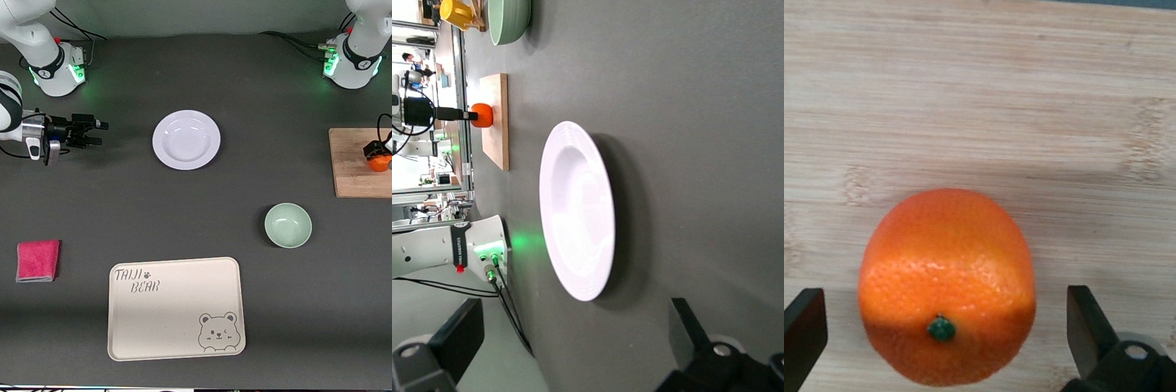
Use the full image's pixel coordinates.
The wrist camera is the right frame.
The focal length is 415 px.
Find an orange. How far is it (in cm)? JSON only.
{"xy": [948, 287], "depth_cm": 13.2}
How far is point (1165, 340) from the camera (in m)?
0.195
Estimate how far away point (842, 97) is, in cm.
17.5
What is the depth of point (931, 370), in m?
0.137
